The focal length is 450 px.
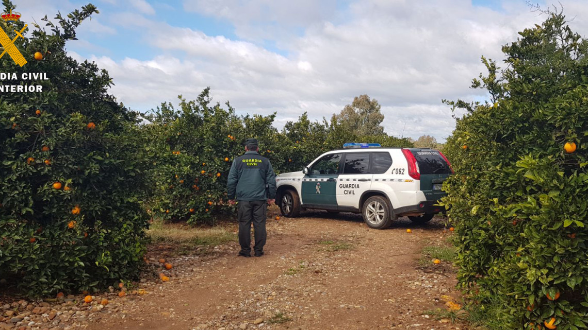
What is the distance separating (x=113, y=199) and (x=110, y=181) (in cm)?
22

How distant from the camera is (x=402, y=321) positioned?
452cm

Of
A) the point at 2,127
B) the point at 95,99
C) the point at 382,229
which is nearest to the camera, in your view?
the point at 2,127

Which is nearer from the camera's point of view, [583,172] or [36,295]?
[583,172]

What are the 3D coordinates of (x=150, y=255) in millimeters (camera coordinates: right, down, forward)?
(-2269, 1426, 7070)

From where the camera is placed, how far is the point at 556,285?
3.30 metres

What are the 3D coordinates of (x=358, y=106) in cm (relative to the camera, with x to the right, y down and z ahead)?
(702, -632, 4856)

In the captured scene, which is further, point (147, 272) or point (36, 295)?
point (147, 272)

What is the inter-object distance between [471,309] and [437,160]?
5.70 m

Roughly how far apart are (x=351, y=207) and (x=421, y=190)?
180cm

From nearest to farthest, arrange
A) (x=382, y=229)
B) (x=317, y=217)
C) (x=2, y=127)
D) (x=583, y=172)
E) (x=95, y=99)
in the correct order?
(x=583, y=172) < (x=2, y=127) < (x=95, y=99) < (x=382, y=229) < (x=317, y=217)

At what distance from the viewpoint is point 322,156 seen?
1124 centimetres

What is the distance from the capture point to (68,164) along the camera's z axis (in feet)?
16.6

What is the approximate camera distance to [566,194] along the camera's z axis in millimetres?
3277

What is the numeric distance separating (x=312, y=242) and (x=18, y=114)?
522cm

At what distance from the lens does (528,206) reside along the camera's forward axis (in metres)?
3.32

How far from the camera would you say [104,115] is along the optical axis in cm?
570

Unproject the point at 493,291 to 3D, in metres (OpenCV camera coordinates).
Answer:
(1.82, 1.16, 4.10)

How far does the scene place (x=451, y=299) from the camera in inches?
199

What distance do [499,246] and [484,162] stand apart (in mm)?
795

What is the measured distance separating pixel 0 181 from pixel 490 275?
16.5ft

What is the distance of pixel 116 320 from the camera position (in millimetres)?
4633

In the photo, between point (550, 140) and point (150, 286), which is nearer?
point (550, 140)
